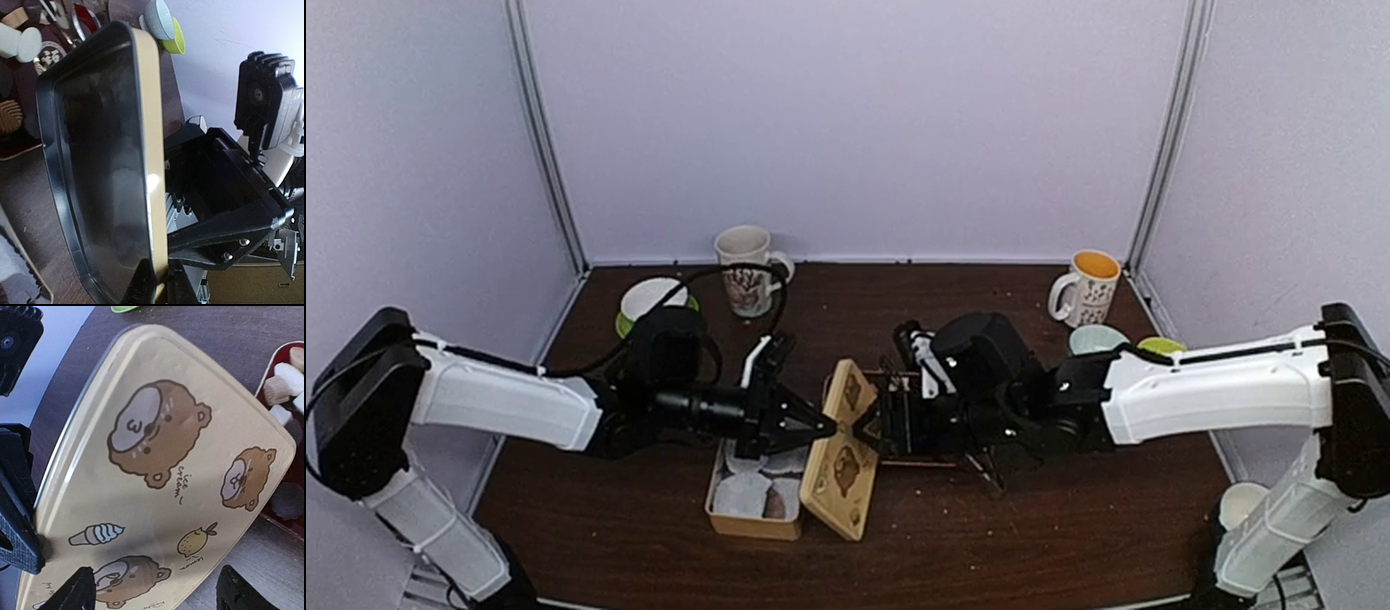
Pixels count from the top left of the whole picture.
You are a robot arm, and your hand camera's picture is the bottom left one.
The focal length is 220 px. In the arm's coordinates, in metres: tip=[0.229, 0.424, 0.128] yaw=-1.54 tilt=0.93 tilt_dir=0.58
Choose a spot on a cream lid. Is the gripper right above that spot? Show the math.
Cream lid: at (161, 468)
Spot straight below the gripper: (192, 567)
Gap right in the picture ≈ 0.017 m (as if seen from straight overhead; perspective puts the point's pixel left of the landing spot)
Gap up in the picture ≈ 0.045 m
Picture right, in the arm's axes = (cos(yaw), sin(yaw)) = (cos(-1.54), sin(-1.54)) = (0.031, -1.000)
Picture up, in the arm's axes = (-sin(yaw), cos(yaw)) = (1.000, 0.031)
Move = gap right × picture right + gap up × picture up = 0.017 × (0.031, -1.000) + 0.045 × (1.000, 0.031) = (0.046, -0.016) m
Target = tip + move = (0.229, 0.424) + (0.046, -0.016) = (0.275, 0.408) m
Length of the move = √(0.046² + (-0.016)²) = 0.049 m
Lined up (within 0.02 m)? 0.049 ≥ 0.02, so no
